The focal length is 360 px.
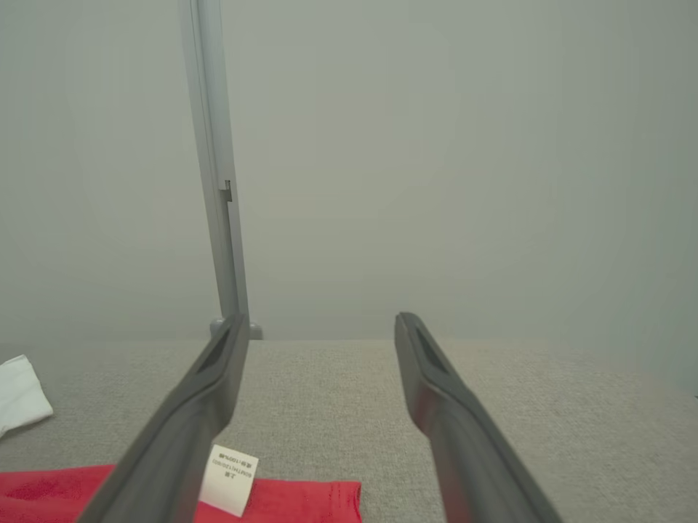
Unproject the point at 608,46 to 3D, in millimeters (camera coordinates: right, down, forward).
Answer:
(367, -305, 553)

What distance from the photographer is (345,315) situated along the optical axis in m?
0.659

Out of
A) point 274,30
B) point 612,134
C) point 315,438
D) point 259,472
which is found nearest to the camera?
point 259,472

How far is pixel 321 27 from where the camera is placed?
53.4cm

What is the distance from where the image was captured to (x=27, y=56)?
523 mm

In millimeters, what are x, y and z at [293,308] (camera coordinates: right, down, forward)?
(-103, 87, 653)

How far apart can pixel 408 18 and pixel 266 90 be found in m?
0.224

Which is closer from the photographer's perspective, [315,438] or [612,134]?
[315,438]

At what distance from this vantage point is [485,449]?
65 mm

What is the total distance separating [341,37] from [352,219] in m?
0.261

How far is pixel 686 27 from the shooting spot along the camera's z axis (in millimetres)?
546

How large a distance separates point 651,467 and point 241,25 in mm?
657

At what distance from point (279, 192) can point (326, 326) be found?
25.6 cm

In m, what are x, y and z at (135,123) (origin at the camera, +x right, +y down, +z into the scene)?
(-0.344, -0.223, 0.565)

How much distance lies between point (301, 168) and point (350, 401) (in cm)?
41.4

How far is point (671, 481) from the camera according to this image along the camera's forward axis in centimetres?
21.4

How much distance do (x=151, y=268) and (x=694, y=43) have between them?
91.9 centimetres

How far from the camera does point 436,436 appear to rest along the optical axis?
0.075m

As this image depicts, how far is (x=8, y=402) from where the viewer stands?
0.781 feet

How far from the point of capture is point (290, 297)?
647mm

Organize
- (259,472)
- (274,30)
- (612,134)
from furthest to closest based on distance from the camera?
(612,134) > (274,30) > (259,472)

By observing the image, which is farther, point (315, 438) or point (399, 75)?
point (399, 75)
